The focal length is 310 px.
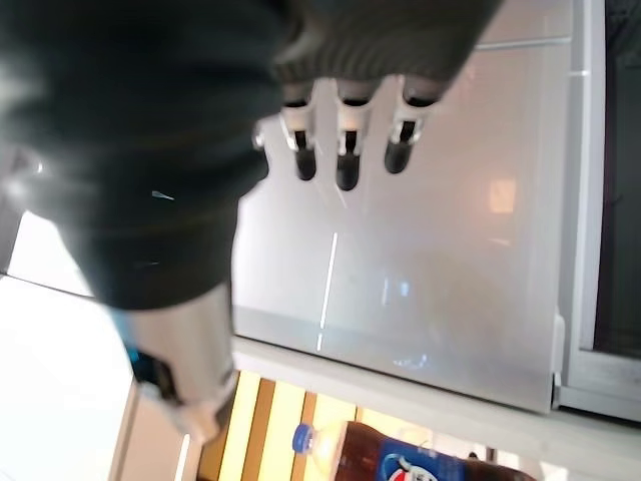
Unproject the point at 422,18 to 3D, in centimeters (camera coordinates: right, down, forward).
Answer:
(2.4, -4.9, 6.6)

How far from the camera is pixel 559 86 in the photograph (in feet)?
1.212

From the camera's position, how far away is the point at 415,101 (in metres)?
0.140

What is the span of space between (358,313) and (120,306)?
1.105 feet

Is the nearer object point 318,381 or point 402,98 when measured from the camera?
point 402,98

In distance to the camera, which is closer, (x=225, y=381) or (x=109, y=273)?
(x=109, y=273)

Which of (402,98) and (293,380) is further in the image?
(293,380)

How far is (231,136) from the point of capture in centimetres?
6.0

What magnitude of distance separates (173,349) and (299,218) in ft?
1.227

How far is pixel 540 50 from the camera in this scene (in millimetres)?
385

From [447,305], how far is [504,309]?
0.177 ft

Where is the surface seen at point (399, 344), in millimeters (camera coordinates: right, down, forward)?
(106, 100, 357)

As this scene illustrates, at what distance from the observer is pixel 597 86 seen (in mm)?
364

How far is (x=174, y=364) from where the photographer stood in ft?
0.258

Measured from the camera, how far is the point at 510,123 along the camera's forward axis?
1.236 ft

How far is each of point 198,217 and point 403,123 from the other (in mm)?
136

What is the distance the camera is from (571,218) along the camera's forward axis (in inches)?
13.23

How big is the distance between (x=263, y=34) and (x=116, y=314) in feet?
0.207

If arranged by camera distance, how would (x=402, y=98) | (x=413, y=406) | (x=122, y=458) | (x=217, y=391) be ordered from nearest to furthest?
(x=217, y=391) → (x=402, y=98) → (x=413, y=406) → (x=122, y=458)

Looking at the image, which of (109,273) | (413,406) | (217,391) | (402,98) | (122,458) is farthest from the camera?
(122,458)

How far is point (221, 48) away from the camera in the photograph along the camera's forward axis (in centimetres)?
5.1

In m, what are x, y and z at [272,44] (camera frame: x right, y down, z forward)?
(-0.006, -0.038, 0.058)
